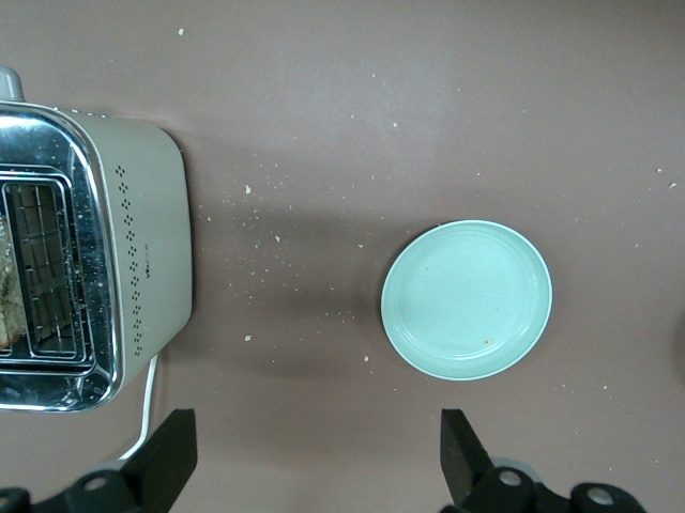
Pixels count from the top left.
Input: Tapping the pale mint-green round plate at (467, 296) on its left edge sends it which way, toward the centre or away from the centre of the image?
a) away from the centre
b) toward the centre
Output: a) away from the centre
Input: Which way must the camera pan, left or right, for the toaster to leave the frame without ever passing the middle?
a) left
b) right
Output: b) right
Input: To push the pale mint-green round plate at (467, 296) off the farther of the photo's left and right edges, which side of it do I poke, left or right?
a) right
b) left
Output: a) right
Input: In an unaltered print of this photo, which half, right or left, should you tell a friend to check for the toaster?
a) right
b) left
Output: b) left
